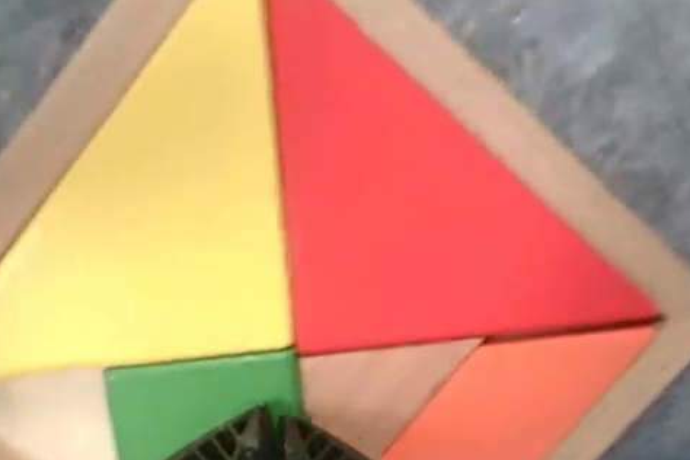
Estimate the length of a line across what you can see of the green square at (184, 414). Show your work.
True size ≈ 3.5 cm
Edge pixels: (112, 428), (300, 393)
Size in pixels = √((300 - 112)² + (428 - 393)²) = 191 px
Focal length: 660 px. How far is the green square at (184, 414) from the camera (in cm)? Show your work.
Depth = focal length · true size / size in pixels = 660 · 3.5 / 191 = 12.1 cm
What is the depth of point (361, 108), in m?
0.110
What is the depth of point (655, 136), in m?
0.122
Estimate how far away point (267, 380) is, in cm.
12.0
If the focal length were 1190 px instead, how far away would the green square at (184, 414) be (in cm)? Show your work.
Depth = focal length · true size / size in pixels = 1190 · 3.5 / 191 = 21.8 cm
